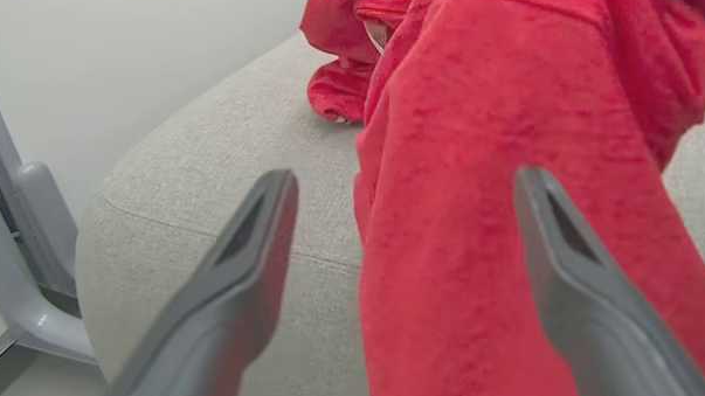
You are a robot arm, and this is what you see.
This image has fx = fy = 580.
What distance separates the surface at (x=209, y=199) from the camera in millimeters?
It's roughly 402 mm from the lens.

Estimate the distance between the camera and the surface at (x=244, y=119). (in millimeters)
That's 460 mm.

I need to know which of the surface at (x=531, y=66) and the grey metal frame leg @ (x=14, y=254) is farther from the camera.
I'd go with the grey metal frame leg @ (x=14, y=254).

How far away does the surface at (x=592, y=193) sit from the point where this was shot in millimeters?
I'd say 148 mm.

What's the camera depth reading for the surface at (x=532, y=88) in millimeters?
149 mm from the camera.

